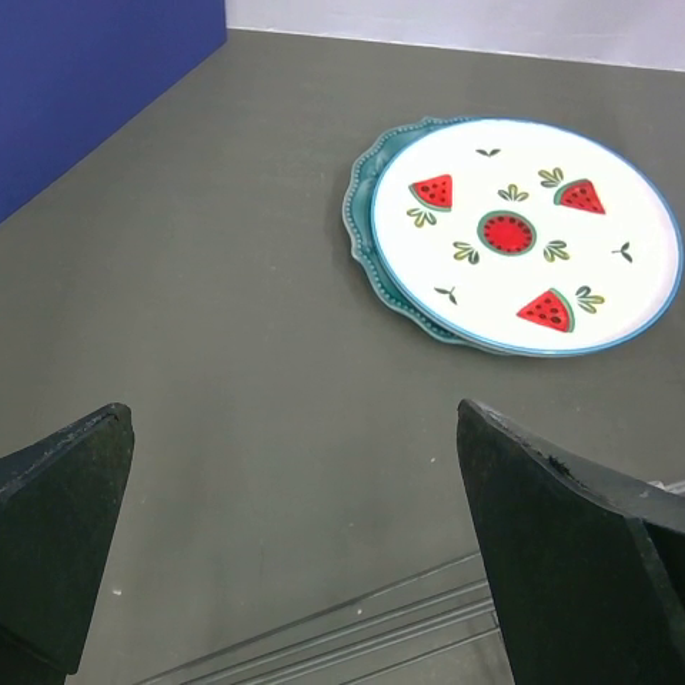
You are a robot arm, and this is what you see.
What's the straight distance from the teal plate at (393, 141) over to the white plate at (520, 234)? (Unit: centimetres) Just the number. 11.8
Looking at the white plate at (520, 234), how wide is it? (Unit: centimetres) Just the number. 20.2
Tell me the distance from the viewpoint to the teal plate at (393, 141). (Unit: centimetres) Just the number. 42.1
